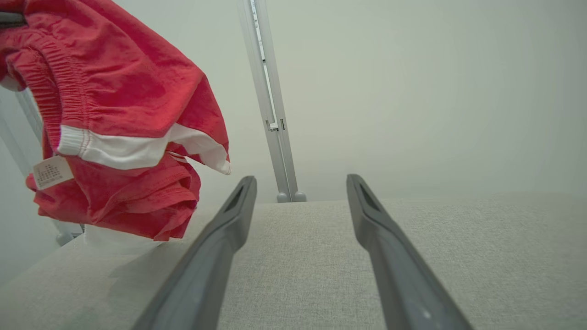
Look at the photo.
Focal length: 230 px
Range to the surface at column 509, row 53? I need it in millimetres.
about 536 mm
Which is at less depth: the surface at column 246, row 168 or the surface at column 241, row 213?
the surface at column 241, row 213
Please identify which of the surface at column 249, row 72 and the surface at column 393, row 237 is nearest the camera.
the surface at column 393, row 237
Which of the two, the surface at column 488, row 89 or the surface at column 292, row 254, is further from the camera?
the surface at column 488, row 89
